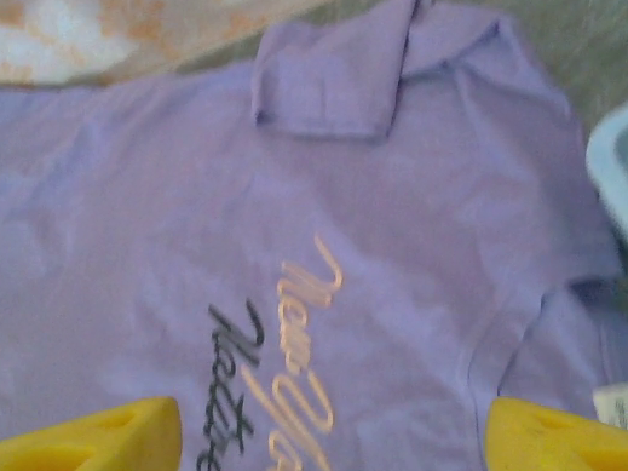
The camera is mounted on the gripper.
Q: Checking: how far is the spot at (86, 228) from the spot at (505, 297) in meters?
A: roughly 0.325m
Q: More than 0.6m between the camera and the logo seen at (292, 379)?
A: no
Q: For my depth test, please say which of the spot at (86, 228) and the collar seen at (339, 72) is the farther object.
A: the spot at (86, 228)
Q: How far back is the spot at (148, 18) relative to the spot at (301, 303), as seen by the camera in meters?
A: roughly 0.066m
